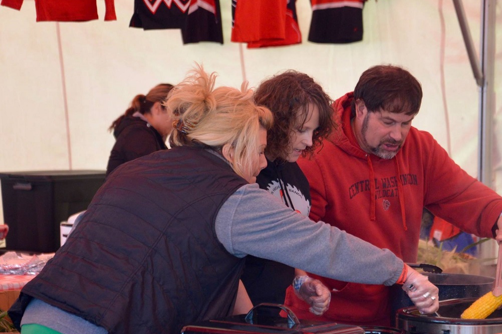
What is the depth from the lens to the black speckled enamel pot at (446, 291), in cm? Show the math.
Opposite edges: (390, 297), (494, 278)
Physical size across the line of sight ~ 31.6 cm
Apparent size = sqrt((494 - 390)**2 + (297 - 278)**2) = 106 px
Focal length ~ 1390 px
Depth = focal length * physical size / apparent size = 1390 * 31.6 / 106 = 414.4 cm
